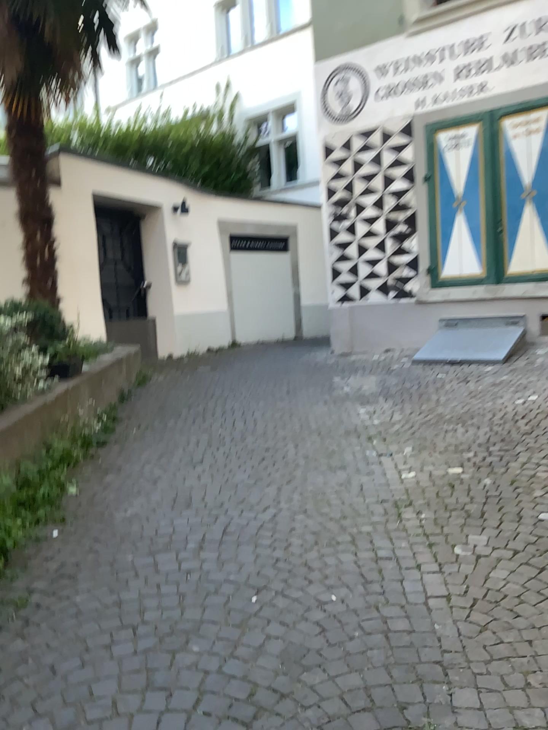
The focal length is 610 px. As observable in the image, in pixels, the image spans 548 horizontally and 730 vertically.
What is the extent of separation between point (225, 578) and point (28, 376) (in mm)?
2117

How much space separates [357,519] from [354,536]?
7.4 inches

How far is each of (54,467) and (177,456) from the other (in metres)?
0.82

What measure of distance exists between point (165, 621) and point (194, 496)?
1.10 meters

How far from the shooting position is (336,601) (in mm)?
2234

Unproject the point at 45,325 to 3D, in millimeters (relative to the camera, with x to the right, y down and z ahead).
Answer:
(-1611, -227, 4328)

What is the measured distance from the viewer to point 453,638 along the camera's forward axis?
199cm

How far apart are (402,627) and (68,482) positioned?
203cm

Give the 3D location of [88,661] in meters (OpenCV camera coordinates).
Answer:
(-0.58, 0.96, 1.92)

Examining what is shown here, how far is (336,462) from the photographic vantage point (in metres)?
3.78

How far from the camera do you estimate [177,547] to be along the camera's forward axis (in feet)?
8.67

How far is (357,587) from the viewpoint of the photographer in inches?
91.6

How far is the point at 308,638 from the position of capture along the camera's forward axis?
2.02 m

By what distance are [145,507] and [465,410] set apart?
8.68 ft

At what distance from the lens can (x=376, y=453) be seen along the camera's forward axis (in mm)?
3912

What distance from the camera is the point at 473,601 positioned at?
219cm

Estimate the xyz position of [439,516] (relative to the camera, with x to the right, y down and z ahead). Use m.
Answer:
(0.79, 0.76, 2.91)

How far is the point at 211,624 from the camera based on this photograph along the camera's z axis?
2104mm
